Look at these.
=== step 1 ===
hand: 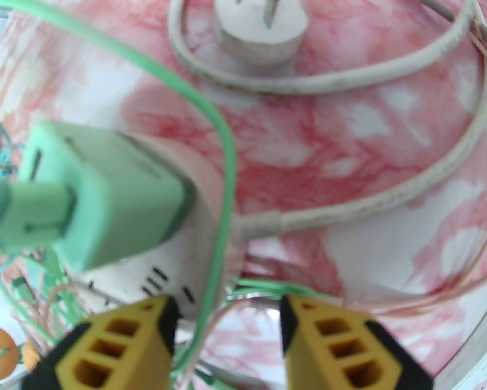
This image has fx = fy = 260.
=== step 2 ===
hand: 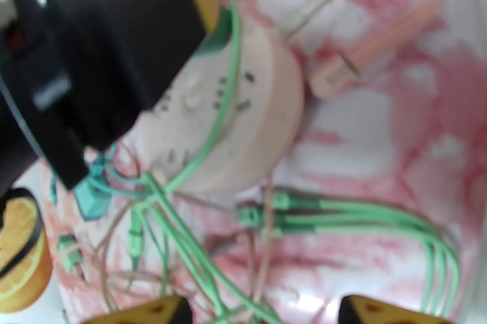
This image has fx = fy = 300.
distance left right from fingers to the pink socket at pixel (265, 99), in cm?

left: 0.2 cm

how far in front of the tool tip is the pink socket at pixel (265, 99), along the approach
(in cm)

6.7 cm

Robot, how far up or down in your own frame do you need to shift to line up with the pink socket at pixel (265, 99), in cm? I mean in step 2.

up: 5.4 cm

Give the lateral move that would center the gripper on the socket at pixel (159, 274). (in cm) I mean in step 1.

left: 2.9 cm

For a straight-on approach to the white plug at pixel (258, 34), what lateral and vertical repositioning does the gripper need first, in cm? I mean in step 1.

right: 0.8 cm and up: 9.6 cm

